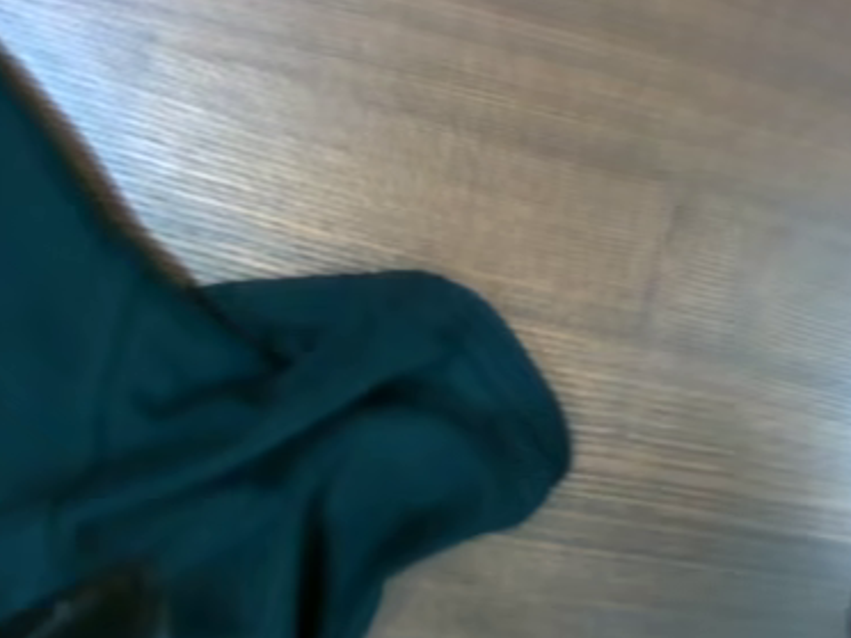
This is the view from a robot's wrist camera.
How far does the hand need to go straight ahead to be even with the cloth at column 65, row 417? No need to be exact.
approximately 4 in

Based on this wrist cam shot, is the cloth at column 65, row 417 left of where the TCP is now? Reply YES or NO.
YES

